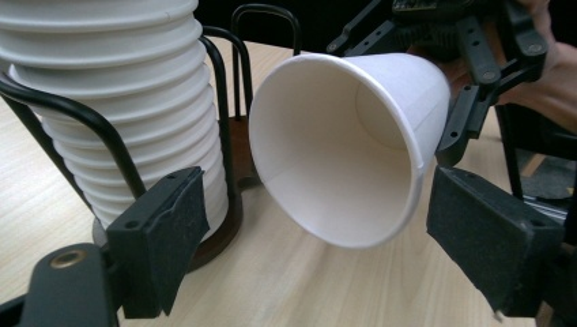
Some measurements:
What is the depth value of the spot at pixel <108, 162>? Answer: About 14.2cm.
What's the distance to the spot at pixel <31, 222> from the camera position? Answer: It's about 22.8cm away.
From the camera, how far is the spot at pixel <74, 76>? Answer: Looks like 11.6cm.
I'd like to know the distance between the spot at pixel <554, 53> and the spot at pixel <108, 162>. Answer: Approximately 26.8cm.
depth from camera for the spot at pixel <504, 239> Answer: 6.1cm from the camera.
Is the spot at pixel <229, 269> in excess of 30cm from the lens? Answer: nope
